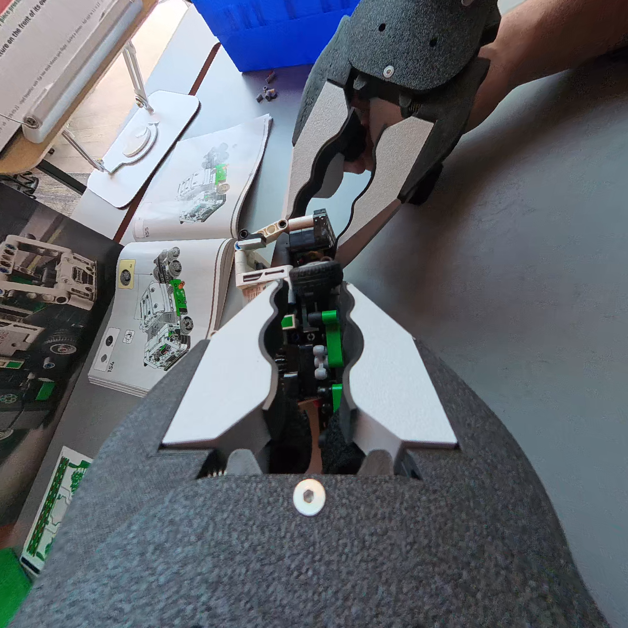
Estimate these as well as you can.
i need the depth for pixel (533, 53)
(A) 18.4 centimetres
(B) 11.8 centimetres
A
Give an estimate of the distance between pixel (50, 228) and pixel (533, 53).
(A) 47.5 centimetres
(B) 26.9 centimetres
A
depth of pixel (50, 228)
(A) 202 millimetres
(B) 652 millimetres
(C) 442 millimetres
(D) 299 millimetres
D
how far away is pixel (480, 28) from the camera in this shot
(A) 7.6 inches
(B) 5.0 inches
B
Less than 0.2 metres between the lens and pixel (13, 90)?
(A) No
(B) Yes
A
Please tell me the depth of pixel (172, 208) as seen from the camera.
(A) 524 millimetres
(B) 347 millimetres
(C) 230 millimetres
B
